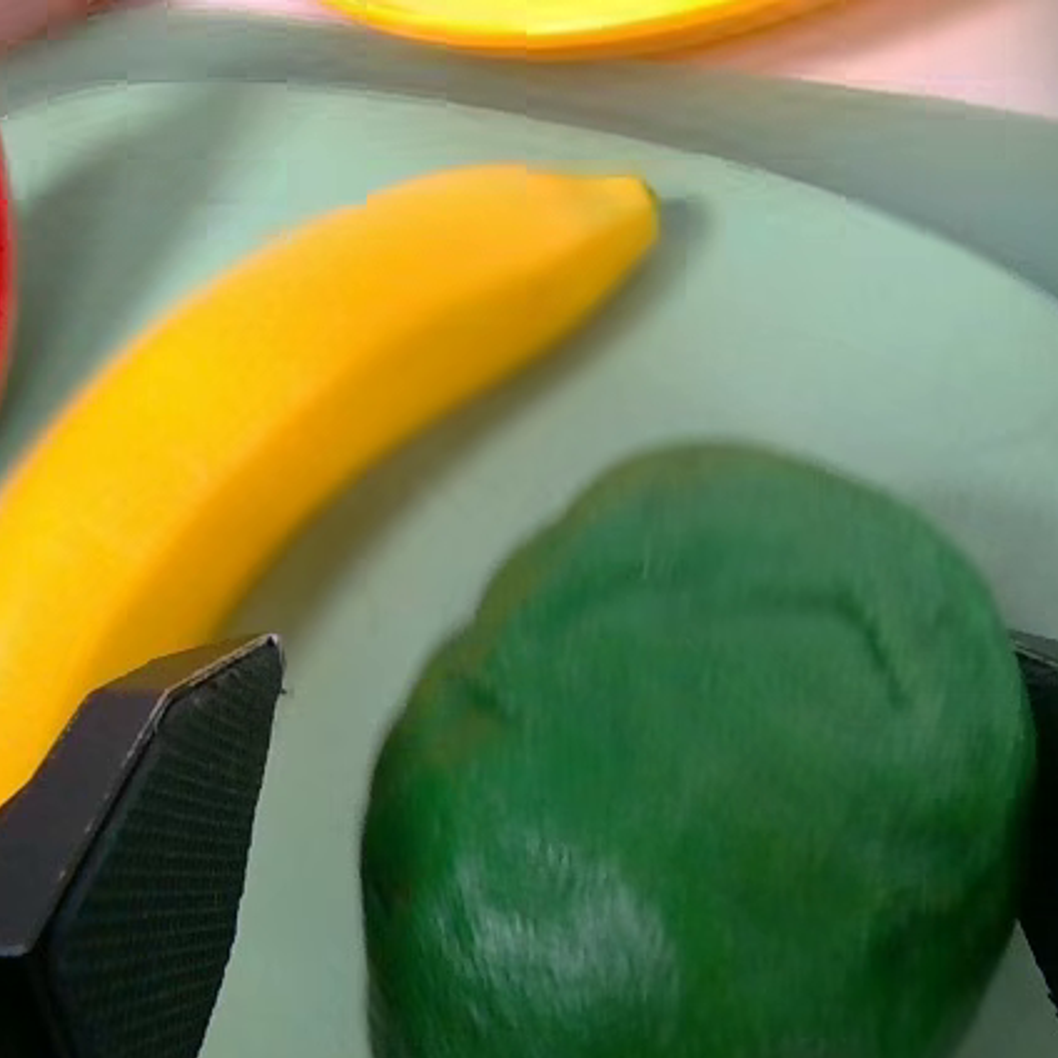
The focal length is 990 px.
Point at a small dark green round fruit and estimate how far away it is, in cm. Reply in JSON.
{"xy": [702, 772], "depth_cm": 7.0}
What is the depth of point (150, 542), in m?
0.128
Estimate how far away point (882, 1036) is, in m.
0.070
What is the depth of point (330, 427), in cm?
13.2
